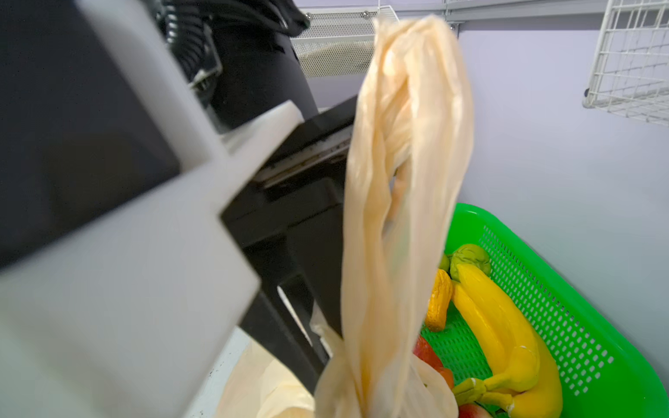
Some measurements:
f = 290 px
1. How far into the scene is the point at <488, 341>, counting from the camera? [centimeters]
35.2 centimeters
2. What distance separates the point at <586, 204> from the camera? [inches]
15.1 inches
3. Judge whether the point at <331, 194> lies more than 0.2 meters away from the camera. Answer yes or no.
no
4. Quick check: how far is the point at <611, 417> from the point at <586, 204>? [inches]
10.1 inches
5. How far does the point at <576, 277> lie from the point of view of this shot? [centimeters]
40.9 centimeters
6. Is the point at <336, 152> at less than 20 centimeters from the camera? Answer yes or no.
yes
